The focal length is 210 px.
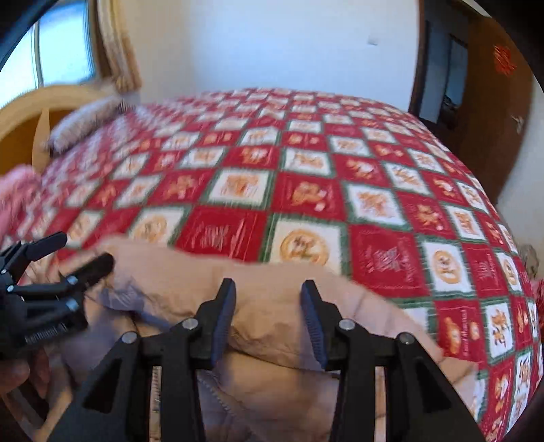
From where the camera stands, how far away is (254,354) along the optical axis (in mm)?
113

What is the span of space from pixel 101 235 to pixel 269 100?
27.98 inches

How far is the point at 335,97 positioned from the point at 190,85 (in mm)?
1417

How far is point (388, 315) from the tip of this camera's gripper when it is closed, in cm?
10.3

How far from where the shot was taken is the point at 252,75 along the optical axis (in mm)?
1398

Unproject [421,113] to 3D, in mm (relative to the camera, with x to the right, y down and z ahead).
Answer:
(2703, -2062, 2417)

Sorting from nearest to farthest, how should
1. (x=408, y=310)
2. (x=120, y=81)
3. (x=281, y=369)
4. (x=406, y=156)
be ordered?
(x=281, y=369) < (x=408, y=310) < (x=406, y=156) < (x=120, y=81)

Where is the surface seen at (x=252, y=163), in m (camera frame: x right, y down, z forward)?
(-0.021, -0.114, 0.333)

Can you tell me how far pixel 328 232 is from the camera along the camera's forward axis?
0.754 feet

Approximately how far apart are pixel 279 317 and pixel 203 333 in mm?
58

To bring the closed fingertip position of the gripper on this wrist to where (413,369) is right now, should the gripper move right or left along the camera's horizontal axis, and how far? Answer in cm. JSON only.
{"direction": "right", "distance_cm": 5.0}

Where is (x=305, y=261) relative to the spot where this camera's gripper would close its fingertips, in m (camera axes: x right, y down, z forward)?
(0.039, -0.007, 0.077)

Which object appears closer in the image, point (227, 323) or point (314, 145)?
point (227, 323)

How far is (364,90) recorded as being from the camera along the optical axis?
1355 mm

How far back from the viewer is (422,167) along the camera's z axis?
0.333 m

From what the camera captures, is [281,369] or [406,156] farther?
[406,156]

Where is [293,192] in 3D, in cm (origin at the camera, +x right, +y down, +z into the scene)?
(3.8, -5.3, 27.8)

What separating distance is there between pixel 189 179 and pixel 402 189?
1.137 ft

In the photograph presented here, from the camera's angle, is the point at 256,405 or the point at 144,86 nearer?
the point at 256,405

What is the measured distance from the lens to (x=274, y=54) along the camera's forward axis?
1.243 m

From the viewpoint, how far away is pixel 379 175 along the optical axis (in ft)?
1.021

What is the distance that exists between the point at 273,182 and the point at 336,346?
0.256m

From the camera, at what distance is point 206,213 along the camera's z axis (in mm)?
254

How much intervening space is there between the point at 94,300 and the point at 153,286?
0.191ft

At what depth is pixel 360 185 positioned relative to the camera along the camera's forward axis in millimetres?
291

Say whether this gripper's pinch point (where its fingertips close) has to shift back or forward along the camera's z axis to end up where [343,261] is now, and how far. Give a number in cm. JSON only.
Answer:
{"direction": "forward", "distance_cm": 7.5}

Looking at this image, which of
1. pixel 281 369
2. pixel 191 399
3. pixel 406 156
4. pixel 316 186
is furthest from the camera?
pixel 406 156
